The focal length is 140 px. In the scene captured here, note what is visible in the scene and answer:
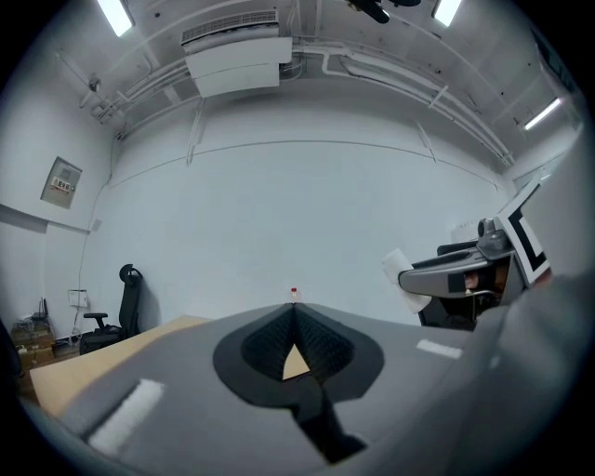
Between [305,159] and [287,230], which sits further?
[305,159]

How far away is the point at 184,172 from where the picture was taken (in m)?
1.018

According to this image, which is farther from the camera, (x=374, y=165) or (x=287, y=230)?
(x=374, y=165)

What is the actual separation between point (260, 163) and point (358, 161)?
0.824 m

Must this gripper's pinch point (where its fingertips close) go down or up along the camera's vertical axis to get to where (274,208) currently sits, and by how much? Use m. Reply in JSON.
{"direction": "up", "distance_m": 0.248}

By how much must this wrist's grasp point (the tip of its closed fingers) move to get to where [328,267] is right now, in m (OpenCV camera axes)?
(0.212, 0.152, 0.791)

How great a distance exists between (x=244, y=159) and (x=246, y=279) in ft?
3.105

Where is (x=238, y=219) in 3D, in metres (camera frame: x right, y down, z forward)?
(-0.401, -0.116, 0.947)

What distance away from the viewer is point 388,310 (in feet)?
2.781

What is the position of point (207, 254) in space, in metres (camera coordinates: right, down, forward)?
(-0.620, 0.128, 0.898)

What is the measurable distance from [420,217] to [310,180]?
3.379ft

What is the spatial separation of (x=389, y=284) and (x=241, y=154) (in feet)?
5.129

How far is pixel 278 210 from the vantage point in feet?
3.168

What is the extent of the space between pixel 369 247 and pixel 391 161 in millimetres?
902

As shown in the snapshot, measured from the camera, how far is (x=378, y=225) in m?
0.964

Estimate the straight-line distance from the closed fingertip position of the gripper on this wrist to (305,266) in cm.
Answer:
80.4

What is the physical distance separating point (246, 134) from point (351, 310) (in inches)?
67.19

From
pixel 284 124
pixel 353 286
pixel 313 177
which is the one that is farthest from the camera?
pixel 284 124

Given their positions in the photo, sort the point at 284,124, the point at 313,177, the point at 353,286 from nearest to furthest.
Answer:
1. the point at 353,286
2. the point at 313,177
3. the point at 284,124

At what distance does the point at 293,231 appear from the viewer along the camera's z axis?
3.087 feet

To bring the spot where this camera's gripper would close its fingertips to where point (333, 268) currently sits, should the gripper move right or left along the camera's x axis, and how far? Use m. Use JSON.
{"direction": "right", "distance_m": 0.244}

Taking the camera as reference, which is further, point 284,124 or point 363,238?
point 284,124

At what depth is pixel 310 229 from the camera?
0.947 meters

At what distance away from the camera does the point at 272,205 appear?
0.972 metres

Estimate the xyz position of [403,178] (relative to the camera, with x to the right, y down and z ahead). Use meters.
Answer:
(0.999, -0.542, 1.059)

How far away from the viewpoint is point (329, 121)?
1180mm

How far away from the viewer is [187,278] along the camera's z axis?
0.861 metres
